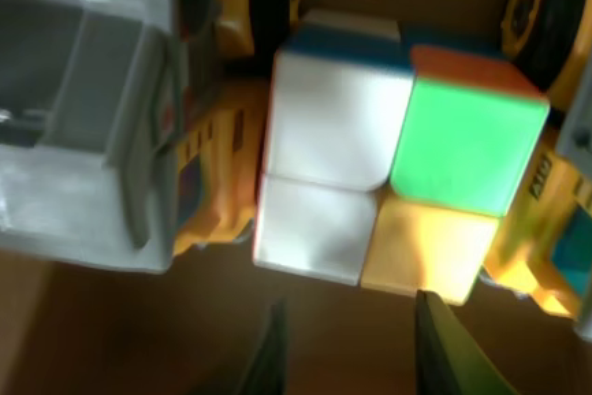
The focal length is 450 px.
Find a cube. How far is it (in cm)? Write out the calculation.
Position in the image: (476, 114)
Opposite edges: (405, 120), (534, 145)
Apparent size = sqrt((534 - 405)^2 + (145 - 120)^2) = 131 px
Physical size: about 2.4 cm
Depth = focal length * physical size / apparent size = 450 * 2.4 / 131 = 8.2 cm
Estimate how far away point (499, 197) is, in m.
0.086
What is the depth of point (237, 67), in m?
0.100
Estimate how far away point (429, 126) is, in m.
0.080
